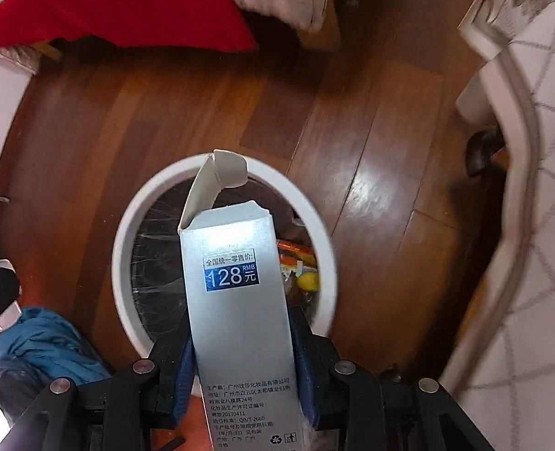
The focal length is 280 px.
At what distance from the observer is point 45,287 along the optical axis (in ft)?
2.40

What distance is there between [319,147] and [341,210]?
12.6 centimetres

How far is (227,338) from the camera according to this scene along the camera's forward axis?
9.7 cm

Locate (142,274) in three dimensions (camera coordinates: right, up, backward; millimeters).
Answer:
(-163, -59, -314)

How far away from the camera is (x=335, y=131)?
0.51 metres

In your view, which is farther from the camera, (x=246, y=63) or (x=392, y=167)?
(x=246, y=63)

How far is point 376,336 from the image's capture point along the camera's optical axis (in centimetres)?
45.2

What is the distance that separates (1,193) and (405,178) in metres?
1.73

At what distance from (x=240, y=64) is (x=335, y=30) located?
237 millimetres

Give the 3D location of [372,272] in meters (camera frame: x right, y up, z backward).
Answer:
(0.165, -0.078, -0.469)

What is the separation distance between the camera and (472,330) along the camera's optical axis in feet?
0.66

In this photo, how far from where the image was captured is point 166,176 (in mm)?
274

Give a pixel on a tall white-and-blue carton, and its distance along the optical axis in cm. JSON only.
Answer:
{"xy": [241, 296], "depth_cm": 10.2}

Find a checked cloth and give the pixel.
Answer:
(545,227)

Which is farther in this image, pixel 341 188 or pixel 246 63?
pixel 246 63

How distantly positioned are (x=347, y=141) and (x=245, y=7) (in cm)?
30.5

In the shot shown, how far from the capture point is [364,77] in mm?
506

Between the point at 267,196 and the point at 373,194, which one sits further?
the point at 373,194

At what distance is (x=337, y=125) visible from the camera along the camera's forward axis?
0.51 metres
